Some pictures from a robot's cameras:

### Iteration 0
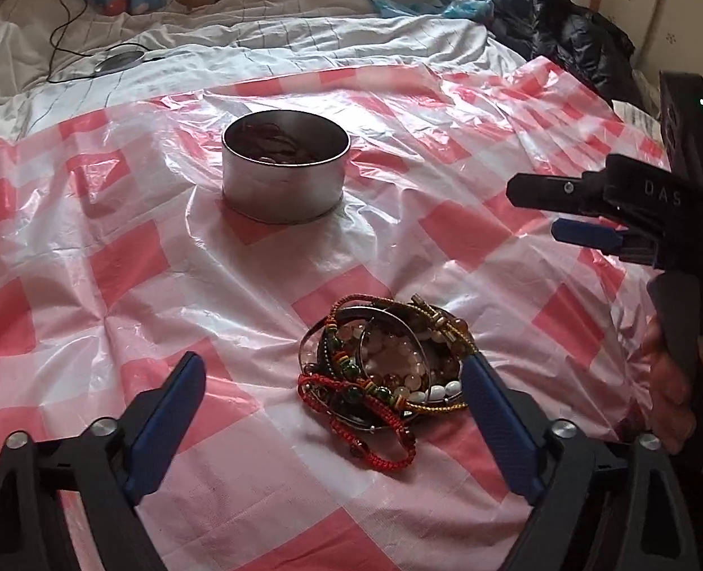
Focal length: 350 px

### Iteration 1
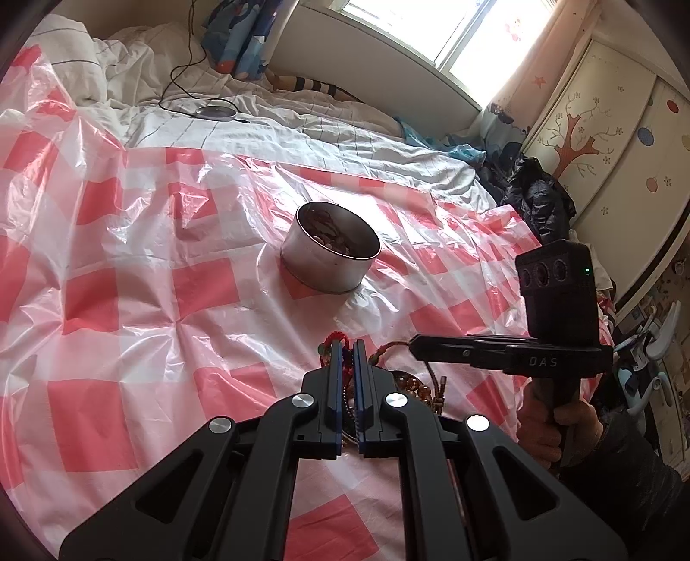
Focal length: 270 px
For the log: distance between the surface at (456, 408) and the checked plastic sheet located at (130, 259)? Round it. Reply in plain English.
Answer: Roughly 32 centimetres in a straight line.
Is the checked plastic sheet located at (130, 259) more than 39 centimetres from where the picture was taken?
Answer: no
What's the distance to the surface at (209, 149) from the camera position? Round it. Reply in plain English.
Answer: It's 34 centimetres away.
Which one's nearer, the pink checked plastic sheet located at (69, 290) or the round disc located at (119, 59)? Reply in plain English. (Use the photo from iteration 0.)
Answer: Looks like the pink checked plastic sheet.
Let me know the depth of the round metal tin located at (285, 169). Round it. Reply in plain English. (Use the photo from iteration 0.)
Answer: It's 21 centimetres away.
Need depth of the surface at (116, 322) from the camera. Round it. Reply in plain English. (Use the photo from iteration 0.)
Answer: 17 centimetres.
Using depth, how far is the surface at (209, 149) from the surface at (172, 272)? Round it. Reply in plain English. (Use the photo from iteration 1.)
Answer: ~26 centimetres
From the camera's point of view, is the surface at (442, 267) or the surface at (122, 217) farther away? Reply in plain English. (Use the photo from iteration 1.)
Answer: I'd go with the surface at (442, 267).
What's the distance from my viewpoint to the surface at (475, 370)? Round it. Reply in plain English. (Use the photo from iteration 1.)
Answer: About 26 centimetres.
